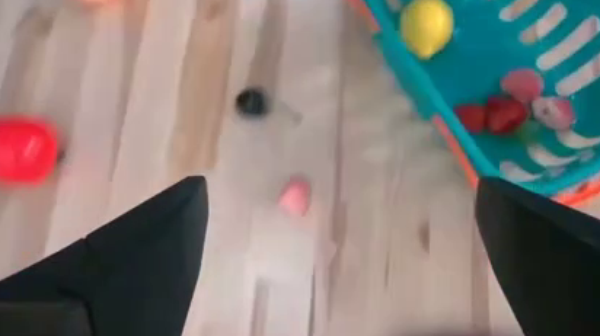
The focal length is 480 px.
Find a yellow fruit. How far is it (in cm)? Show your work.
Position in the image: (425, 22)
Edge pixels: (407, 6), (445, 44)
Span in pixels = sqrt((445 - 407)^2 + (44 - 6)^2) = 54 px
Real span ≈ 4.3 cm
Distance = focal length * real span / span in pixels = 480 * 4.3 / 54 = 38.2 cm
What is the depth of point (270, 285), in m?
0.363
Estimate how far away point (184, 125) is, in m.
0.406
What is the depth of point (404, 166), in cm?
38.3
